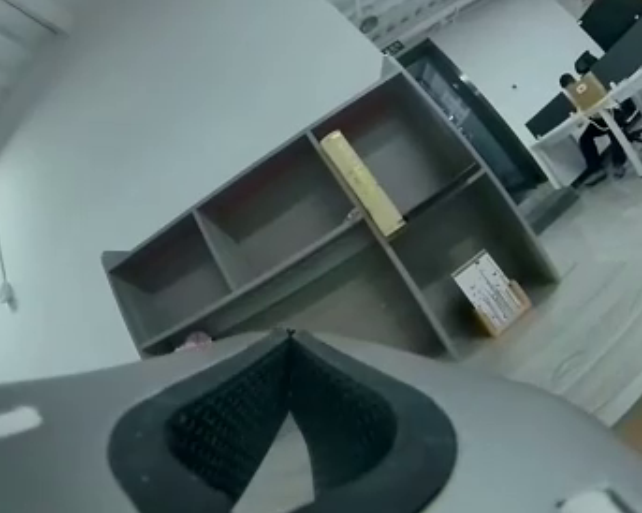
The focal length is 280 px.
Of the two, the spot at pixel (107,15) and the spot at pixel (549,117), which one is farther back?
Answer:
spot at pixel (549,117)
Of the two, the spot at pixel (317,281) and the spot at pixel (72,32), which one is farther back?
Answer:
spot at pixel (72,32)
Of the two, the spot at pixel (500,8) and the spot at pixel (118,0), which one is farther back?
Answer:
spot at pixel (500,8)
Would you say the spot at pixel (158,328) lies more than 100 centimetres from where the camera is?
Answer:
Nope.
